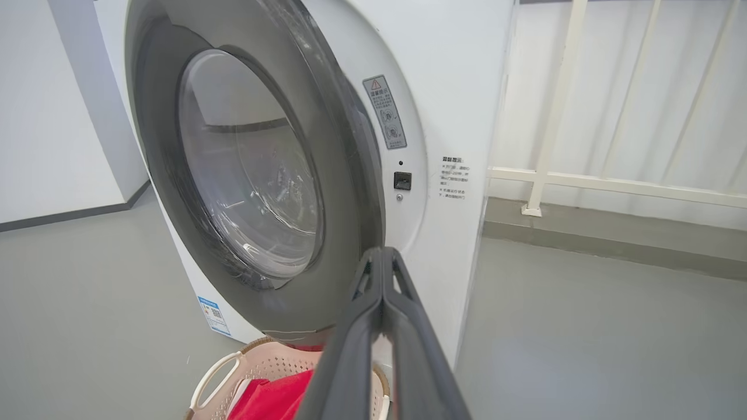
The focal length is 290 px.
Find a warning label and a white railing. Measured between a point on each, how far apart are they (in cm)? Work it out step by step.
Warning label: pixel (385, 111), depth ≈ 33.4 cm
White railing: pixel (554, 105), depth ≈ 100.9 cm
Difference across the image ≈ 71.8 cm
Depth difference = 100.9 - 33.4 = 67.5 cm
Total distance = √(difference across the image² + depth difference²) = √(71.8² + 67.5²) = 98.5 cm
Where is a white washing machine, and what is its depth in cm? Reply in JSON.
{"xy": [461, 76], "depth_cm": 27.2}
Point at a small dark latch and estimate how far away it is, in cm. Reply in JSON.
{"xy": [402, 181], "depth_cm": 36.2}
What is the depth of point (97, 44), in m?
1.505
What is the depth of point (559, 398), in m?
0.591
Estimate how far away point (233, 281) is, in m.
0.505
